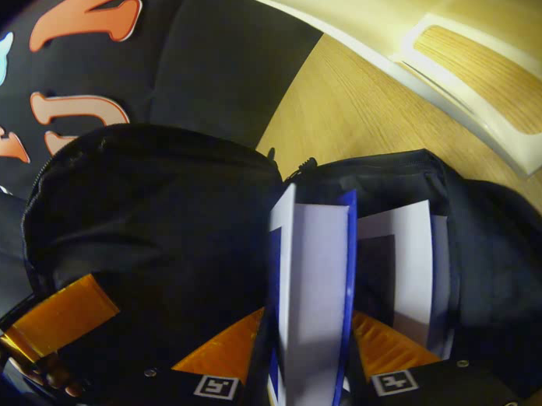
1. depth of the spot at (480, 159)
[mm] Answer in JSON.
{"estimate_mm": 121}
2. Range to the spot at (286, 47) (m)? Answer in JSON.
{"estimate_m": 0.441}
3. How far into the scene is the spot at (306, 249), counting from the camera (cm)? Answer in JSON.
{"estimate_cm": 10.6}
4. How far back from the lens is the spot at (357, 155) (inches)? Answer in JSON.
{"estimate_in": 10.3}
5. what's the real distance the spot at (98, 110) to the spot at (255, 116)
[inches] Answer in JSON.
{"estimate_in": 16.6}
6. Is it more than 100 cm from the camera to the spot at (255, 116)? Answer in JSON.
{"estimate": false}
